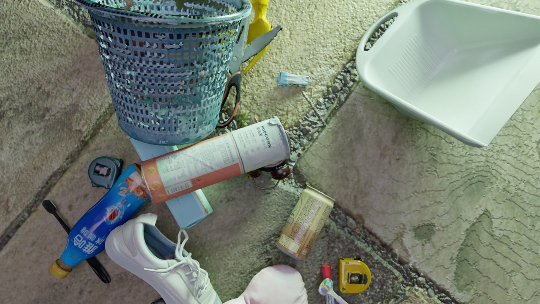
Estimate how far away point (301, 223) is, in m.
0.626
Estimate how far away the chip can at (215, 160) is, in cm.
58.6
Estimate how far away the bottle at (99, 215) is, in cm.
64.6
